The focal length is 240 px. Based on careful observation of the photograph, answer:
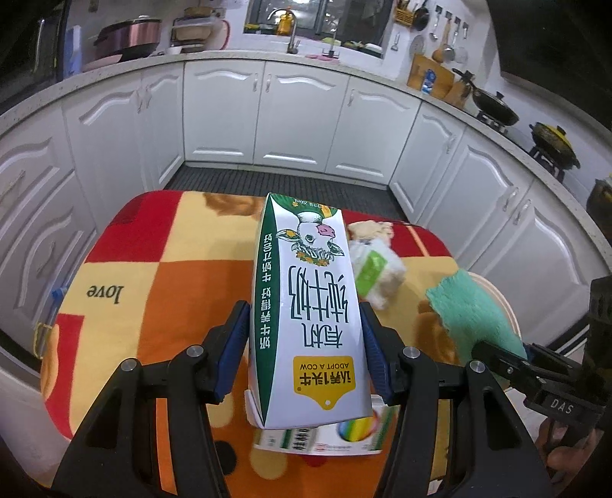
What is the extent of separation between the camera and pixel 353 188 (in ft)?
4.944

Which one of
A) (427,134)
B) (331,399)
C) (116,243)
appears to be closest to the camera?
(331,399)

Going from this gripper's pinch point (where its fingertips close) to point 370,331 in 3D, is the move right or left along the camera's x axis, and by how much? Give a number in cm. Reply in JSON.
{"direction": "right", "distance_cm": 2.9}

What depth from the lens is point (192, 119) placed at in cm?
112.1

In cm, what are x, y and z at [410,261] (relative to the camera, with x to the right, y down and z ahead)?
(16.4, 1.7, 33.3)

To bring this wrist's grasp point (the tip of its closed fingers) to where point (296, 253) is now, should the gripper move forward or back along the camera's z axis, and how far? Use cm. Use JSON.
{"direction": "back", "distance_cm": 1.9}

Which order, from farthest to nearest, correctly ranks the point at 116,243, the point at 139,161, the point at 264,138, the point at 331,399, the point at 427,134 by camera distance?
1. the point at 264,138
2. the point at 427,134
3. the point at 139,161
4. the point at 116,243
5. the point at 331,399

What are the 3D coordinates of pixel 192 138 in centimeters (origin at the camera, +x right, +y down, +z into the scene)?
(-67.8, -68.6, 121.4)

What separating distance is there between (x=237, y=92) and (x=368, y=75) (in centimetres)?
72.2

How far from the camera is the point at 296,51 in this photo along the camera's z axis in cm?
117.1

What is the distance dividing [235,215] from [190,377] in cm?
29.1

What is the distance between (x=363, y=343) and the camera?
9.6 centimetres

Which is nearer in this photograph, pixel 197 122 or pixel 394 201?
pixel 197 122

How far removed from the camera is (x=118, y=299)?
0.671 feet

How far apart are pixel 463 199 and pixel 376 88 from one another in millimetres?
774

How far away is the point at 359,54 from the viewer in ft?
4.157

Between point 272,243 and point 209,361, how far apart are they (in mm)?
62

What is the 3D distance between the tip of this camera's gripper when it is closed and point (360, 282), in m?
0.147

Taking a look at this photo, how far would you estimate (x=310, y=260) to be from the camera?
11.1 centimetres

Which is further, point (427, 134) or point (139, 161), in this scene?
point (427, 134)

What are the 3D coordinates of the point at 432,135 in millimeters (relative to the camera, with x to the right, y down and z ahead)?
(703, -621, 1023)

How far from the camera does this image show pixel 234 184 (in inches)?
50.98

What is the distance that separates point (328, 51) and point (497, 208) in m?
1.467

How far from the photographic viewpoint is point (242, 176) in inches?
53.76

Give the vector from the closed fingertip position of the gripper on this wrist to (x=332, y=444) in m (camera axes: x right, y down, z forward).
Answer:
(0.023, 0.112, 0.001)

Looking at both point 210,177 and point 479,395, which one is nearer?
point 479,395

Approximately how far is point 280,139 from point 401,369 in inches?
55.49
